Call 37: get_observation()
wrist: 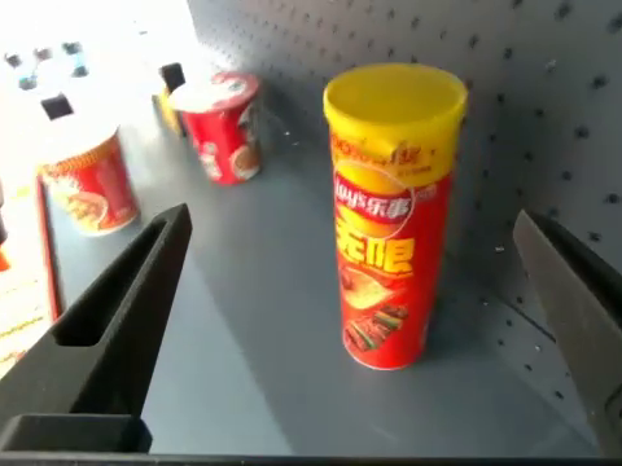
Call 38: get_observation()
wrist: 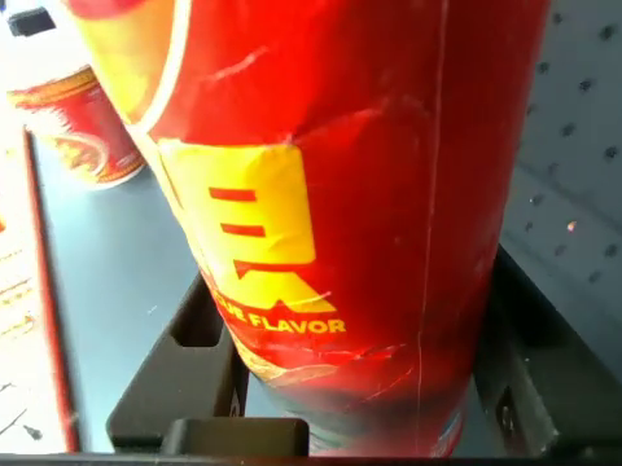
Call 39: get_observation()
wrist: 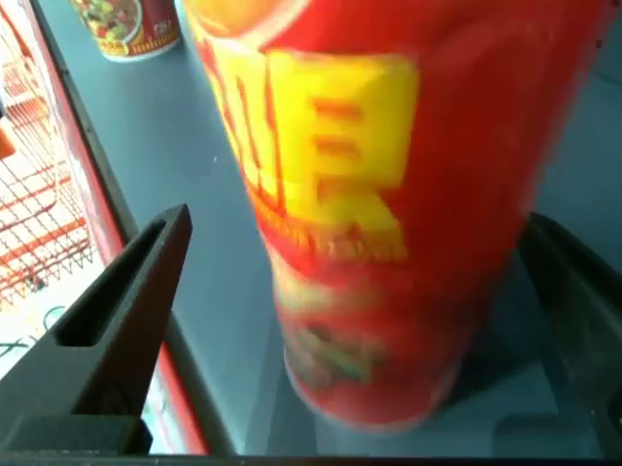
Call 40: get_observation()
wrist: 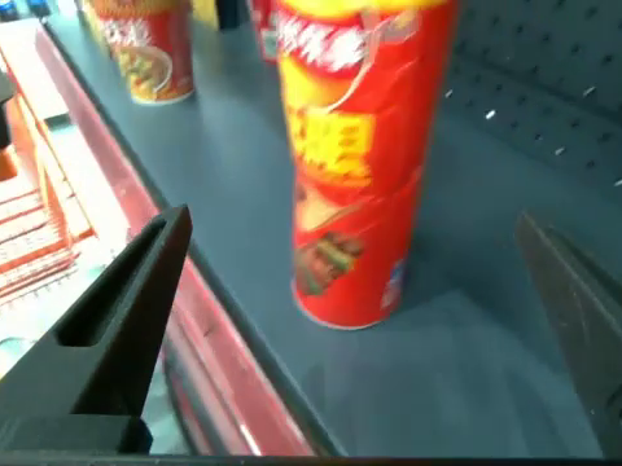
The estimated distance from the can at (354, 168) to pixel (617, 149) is 27.0 cm.
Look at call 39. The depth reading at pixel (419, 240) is 8.0 cm.
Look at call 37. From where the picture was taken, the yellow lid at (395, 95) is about 20.3 cm away.
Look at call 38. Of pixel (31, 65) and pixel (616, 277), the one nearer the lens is pixel (616, 277).
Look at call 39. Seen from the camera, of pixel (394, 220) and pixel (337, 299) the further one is pixel (337, 299).
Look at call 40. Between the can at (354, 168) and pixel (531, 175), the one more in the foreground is the can at (354, 168).
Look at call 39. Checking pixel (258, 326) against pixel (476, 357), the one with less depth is pixel (476, 357).
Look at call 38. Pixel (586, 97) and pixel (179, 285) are 26.7 cm apart.
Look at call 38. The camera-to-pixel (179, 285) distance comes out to 29.7 cm.
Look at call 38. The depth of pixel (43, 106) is 30.1 cm.
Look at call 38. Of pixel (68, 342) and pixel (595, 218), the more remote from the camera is pixel (68, 342).
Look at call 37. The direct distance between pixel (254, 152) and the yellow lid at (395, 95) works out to 31.7 cm.
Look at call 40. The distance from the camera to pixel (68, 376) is 7.2 cm.
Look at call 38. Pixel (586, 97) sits 20.3 cm from the camera.
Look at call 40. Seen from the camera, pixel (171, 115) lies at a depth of 45.1 cm.
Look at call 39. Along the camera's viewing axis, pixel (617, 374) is 7.8 cm out.
